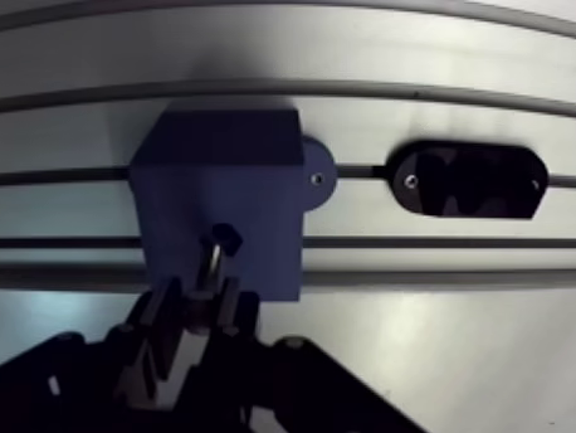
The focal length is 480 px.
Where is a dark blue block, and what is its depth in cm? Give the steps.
Location: (215, 170)
Opposite edges: (136, 205), (303, 205)
Size in the image = 303 - 136 = 167 px
Actual size ~ 7.4 cm
Distance = focal length * actual size / size in the image = 480 * 7.4 / 167 = 21.3 cm
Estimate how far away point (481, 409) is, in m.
0.403
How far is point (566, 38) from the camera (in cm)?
22.4
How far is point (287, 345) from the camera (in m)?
0.129
